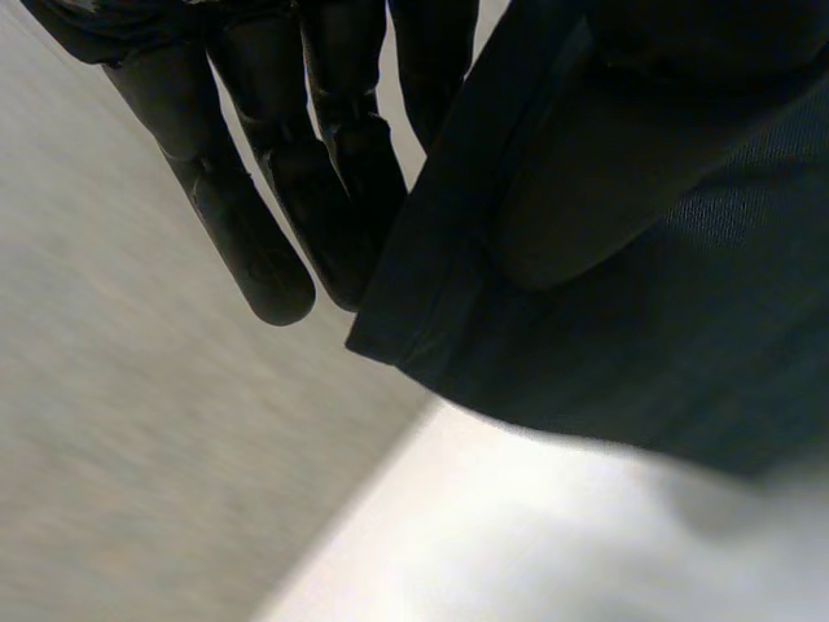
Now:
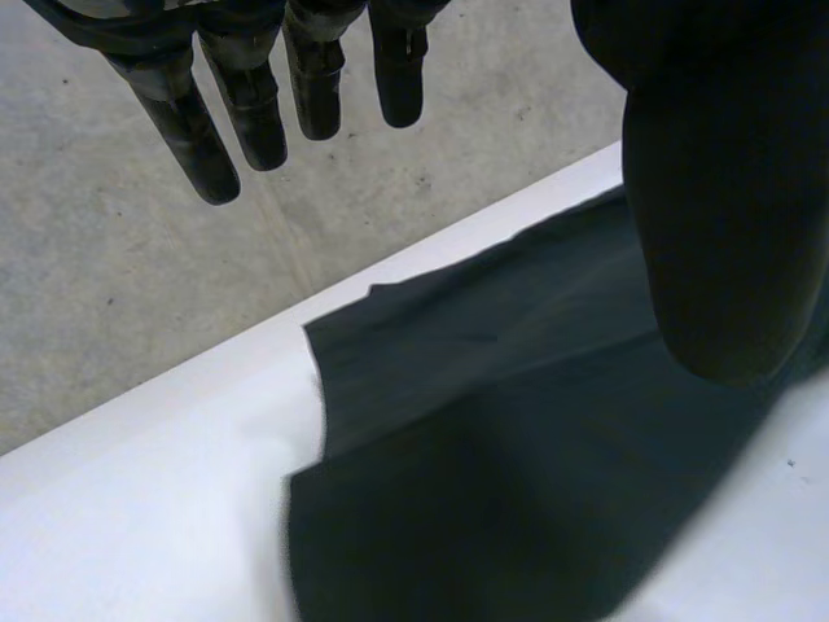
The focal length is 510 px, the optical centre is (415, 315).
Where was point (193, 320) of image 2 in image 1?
[299, 481]
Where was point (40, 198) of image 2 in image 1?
[114, 417]
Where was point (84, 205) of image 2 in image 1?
[157, 406]
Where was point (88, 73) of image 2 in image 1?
[122, 275]
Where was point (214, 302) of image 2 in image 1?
[313, 454]
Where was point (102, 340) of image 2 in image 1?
[217, 538]
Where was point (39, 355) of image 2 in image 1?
[160, 580]
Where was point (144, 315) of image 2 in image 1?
[249, 495]
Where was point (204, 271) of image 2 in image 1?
[293, 426]
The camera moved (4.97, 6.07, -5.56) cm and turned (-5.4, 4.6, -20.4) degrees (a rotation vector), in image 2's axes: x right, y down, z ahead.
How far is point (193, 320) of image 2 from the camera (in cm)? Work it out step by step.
Match in image 1: (299, 481)
Lens distortion: small
Without the rotation = (299, 481) rotated by (5.4, -4.6, 20.4) degrees = (216, 376)
Disparity in y = 376 − 320 = 56 px
Pixels from centre = 376 − 315 = 61 px
Depth = (focal length × move down − pixels from centre × move ahead) / disparity = (510 × 6.07 − 61 × (-5.56)) / 56 = (3095.7 − (-339.16)) / 56 = 3434.86 / 56 = 61.3 cm
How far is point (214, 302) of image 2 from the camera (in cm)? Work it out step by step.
Match in image 1: (313, 454)
Lens distortion: small
Without the rotation = (313, 454) rotated by (5.4, -4.6, 20.4) degrees = (238, 356)
Disparity in y = 356 − 302 = 54 px
Pixels from centre = 356 − 315 = 41 px
Depth = (focal length × move down − pixels from centre × move ahead) / disparity = (510 × 6.07 − 41 × (-5.56)) / 54 = (3095.7 − (-227.96)) / 54 = 3323.66 / 54 = 61.5 cm
